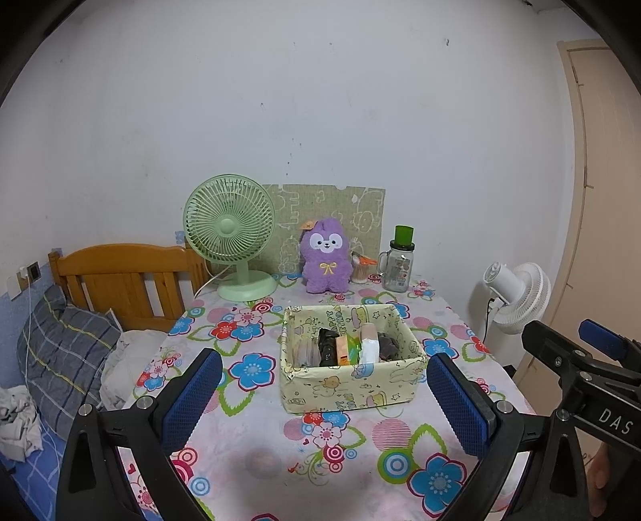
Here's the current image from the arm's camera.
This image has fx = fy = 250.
Query: From this vantage point, how far off is the white floor fan near column 517, row 295? Answer in a sentence.
Result: The z-distance from the camera to the white floor fan near column 517, row 295 is 681 millimeters.
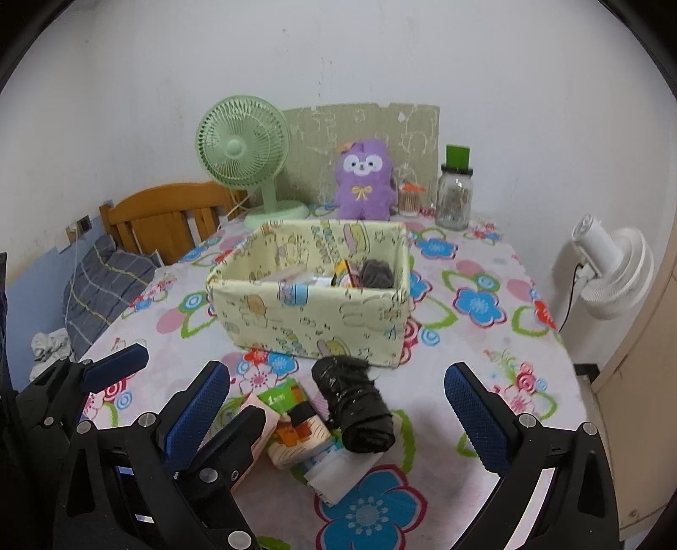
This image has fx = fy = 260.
Query: From this vantage point, how far off is the surface at column 293, row 391? Answer in a sentence.
Result: The z-distance from the camera to the surface at column 293, row 391 is 216 millimeters.
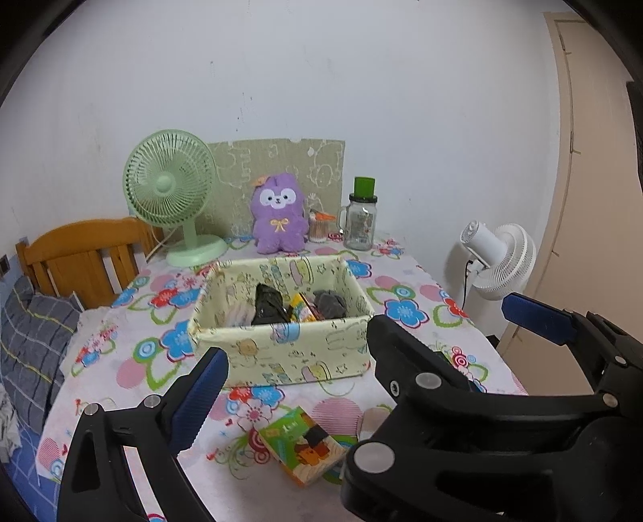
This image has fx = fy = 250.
Query: From this vantage point, how far off is the surface at column 342, row 420? Answer in a sentence.
Result: The z-distance from the camera to the surface at column 342, row 420 is 241 millimeters.
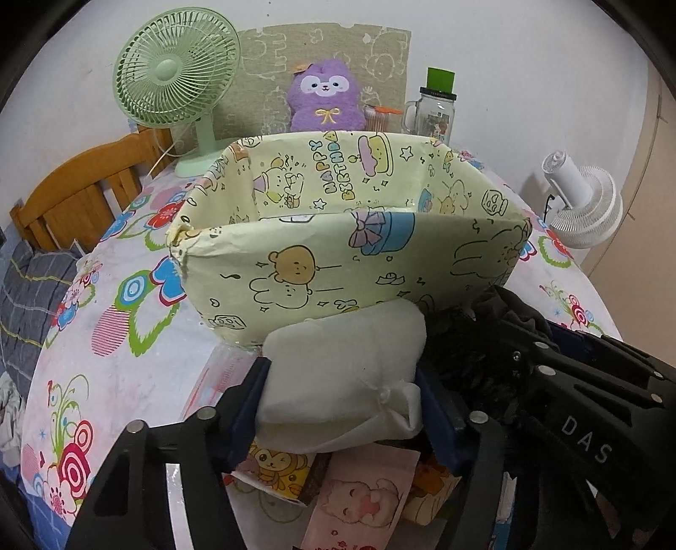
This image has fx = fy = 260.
Query: From this vantage point, how far off is the yellow cartoon-print box near column 347, row 270? Answer in a sentence.
Result: The z-distance from the camera to the yellow cartoon-print box near column 347, row 270 is 119 millimeters.
